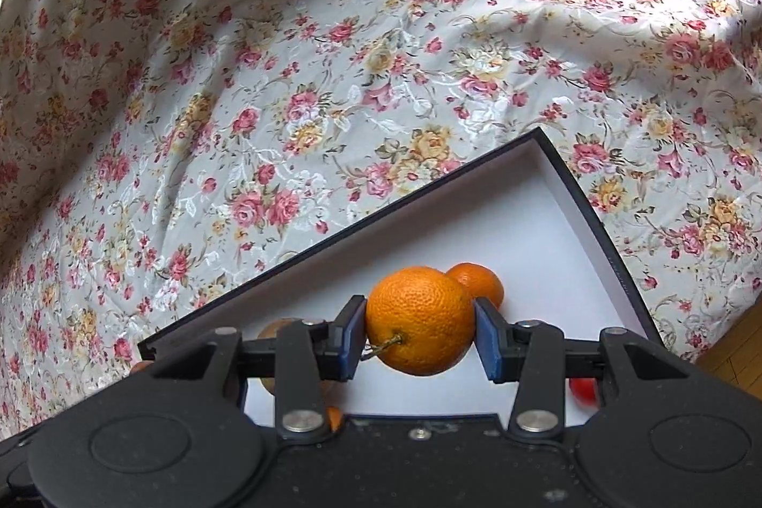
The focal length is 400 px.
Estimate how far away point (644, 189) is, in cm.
26.4
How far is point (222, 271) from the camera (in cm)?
28.0
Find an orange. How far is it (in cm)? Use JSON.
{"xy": [418, 307], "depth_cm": 12.3}
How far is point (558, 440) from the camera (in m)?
0.052
